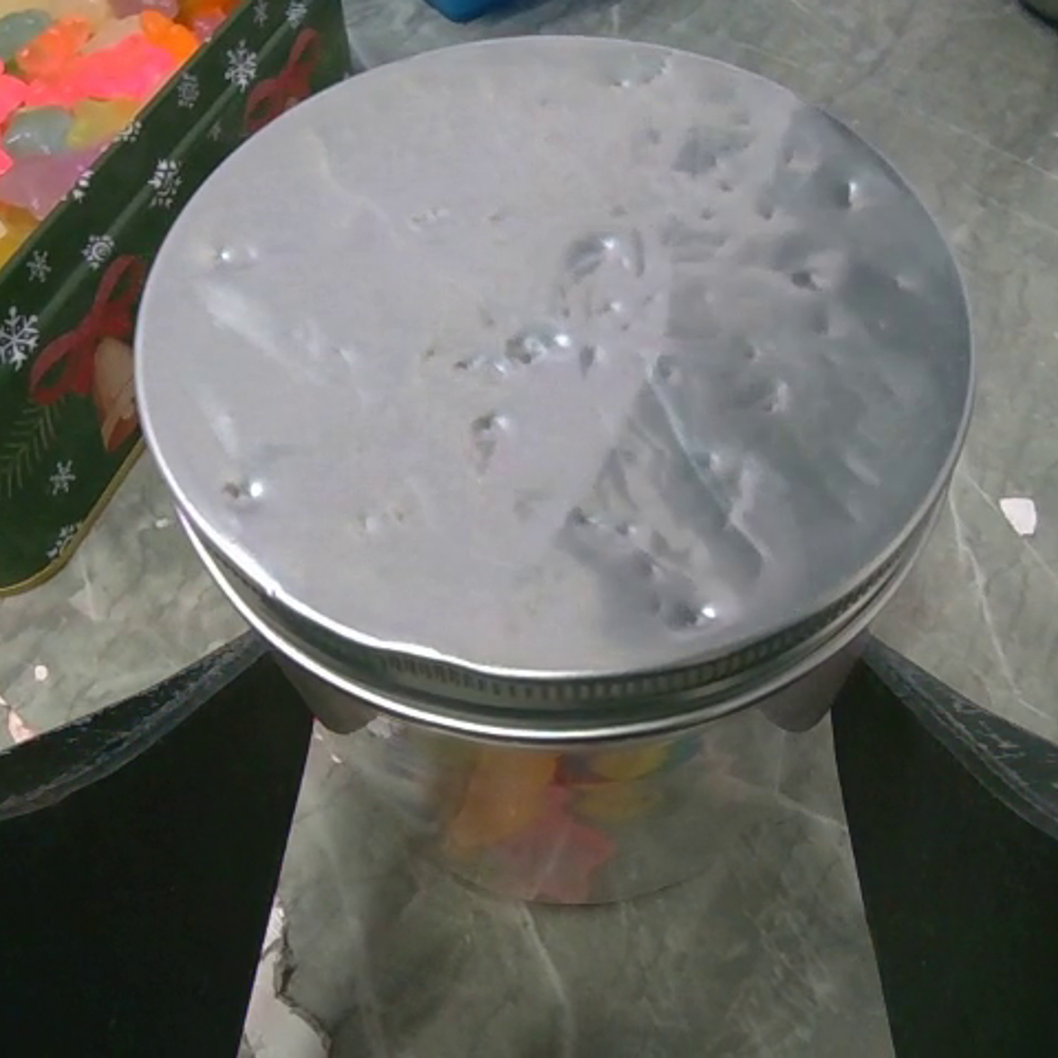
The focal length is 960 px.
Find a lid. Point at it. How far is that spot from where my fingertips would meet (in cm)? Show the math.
Where the fingertips would meet: at (577, 647), depth ~ 14.9 cm
Lid: at (558, 320), depth ~ 9.2 cm
Forward = object depth - fingertip depth = 9.2 - 14.9 = -5.7 cm
Right of the fingertips ~ 0.0 cm
Down from the fingertips ~ -3.8 cm
Total distance = sqrt(forward**2 + right**2 + down**2) = sqrt((-5.7)**2 + 0.0**2 + (-3.8)**2) = 6.9 cm
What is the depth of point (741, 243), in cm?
9.7
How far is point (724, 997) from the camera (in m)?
0.157
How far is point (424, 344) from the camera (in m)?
0.090
